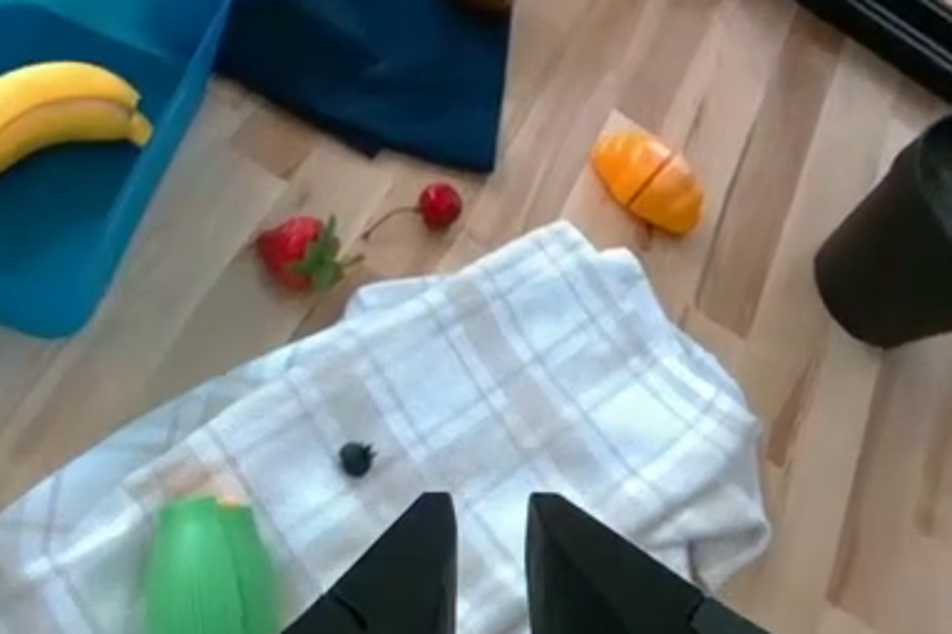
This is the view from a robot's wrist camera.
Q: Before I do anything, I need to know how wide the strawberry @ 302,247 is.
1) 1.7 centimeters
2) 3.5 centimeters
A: 2
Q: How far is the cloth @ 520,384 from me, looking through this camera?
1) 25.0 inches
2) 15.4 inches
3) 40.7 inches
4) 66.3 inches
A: 2
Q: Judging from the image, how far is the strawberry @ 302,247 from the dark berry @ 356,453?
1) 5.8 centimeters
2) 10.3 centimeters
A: 2
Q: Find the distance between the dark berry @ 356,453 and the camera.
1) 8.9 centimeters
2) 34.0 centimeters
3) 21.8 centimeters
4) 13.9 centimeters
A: 2
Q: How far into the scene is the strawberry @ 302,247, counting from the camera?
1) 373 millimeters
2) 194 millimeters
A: 1
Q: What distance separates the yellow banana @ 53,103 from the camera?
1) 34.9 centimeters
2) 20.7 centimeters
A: 1
